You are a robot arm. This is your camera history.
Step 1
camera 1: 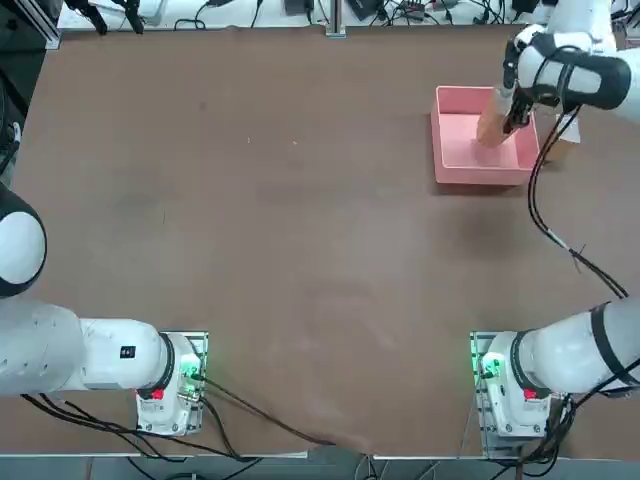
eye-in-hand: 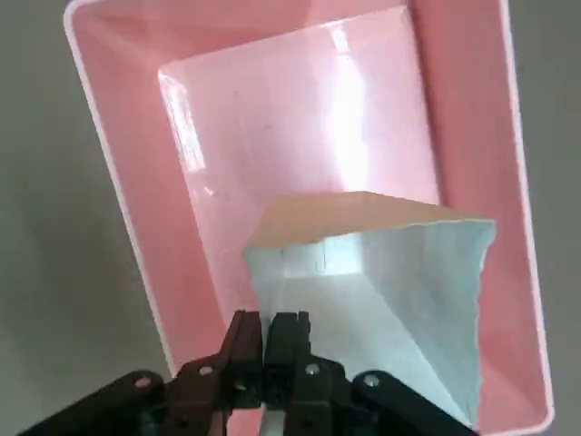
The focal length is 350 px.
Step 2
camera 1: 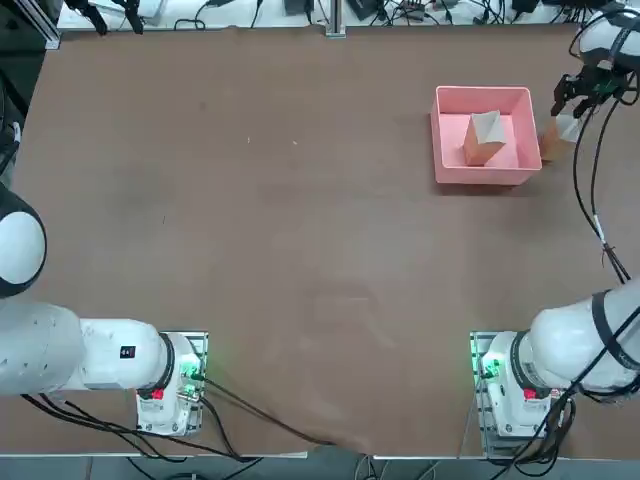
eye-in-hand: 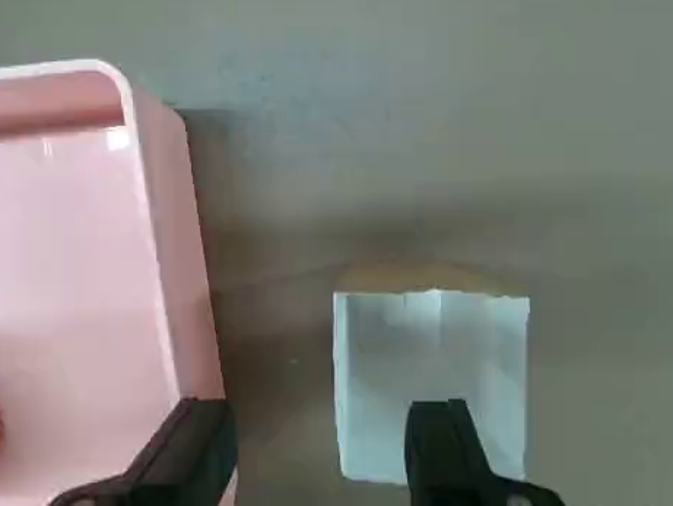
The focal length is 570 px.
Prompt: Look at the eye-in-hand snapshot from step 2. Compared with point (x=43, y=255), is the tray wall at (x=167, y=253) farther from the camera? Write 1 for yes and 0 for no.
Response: 0

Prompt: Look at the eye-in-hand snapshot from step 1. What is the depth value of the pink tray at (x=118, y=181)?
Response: Somewhere near 0.209 m.

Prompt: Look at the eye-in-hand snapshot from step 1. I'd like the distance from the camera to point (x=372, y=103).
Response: That's 0.294 m.

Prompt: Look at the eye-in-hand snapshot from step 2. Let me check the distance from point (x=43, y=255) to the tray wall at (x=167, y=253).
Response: Somewhere around 0.126 m.

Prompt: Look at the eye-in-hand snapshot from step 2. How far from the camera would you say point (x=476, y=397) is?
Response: That's 0.205 m.

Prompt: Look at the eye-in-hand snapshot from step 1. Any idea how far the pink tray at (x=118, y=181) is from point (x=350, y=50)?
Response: That's roughly 0.207 m.

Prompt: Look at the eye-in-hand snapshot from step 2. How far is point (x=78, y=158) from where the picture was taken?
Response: Looks like 0.303 m.

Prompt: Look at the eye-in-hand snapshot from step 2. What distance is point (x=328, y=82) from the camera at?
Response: It's roughly 0.296 m from the lens.

